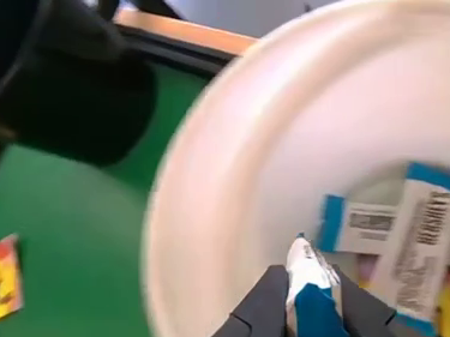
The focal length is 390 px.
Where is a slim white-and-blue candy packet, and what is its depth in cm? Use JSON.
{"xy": [411, 269], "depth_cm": 17.6}
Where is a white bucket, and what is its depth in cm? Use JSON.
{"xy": [445, 83], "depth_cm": 14.0}
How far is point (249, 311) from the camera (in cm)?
7.5
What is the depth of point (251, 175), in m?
0.18
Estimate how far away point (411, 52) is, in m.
0.14
